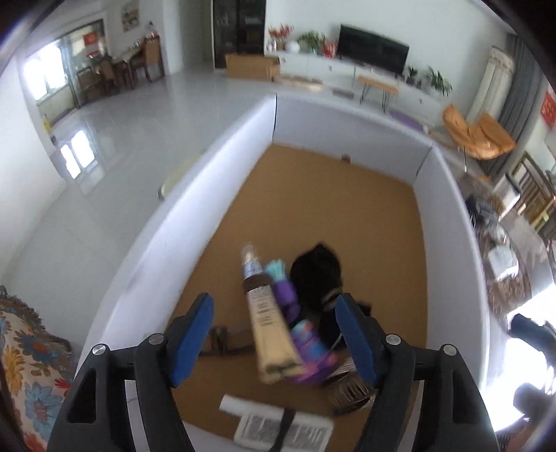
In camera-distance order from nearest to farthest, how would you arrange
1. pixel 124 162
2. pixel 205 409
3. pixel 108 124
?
1. pixel 205 409
2. pixel 124 162
3. pixel 108 124

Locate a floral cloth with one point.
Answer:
(28, 365)

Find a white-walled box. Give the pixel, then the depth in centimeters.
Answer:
(167,236), 17.6 centimeters

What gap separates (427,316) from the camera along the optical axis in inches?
8.37

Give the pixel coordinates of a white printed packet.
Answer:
(307, 434)

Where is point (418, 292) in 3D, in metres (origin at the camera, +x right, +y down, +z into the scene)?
(0.195, 0.068, 0.232)

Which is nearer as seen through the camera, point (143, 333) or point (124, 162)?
point (143, 333)

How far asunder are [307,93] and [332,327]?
8.180 ft

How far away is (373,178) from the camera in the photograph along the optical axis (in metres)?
0.344

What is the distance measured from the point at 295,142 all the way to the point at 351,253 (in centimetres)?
22.6

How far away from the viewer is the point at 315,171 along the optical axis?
13.40 inches

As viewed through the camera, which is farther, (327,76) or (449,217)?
(327,76)

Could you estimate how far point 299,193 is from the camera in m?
0.311

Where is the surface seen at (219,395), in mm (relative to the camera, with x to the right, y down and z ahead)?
(-52, 150, 166)

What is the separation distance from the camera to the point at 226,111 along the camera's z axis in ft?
5.744

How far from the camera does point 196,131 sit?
1.576 m

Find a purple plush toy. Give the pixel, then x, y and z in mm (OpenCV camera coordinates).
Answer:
(306, 348), at (29, 92, 168)

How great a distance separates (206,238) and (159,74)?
167.34 inches

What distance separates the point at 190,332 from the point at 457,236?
282mm

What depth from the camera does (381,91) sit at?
186.7 cm

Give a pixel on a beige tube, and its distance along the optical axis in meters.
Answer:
(268,330), 0.148 meters

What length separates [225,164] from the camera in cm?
23.9
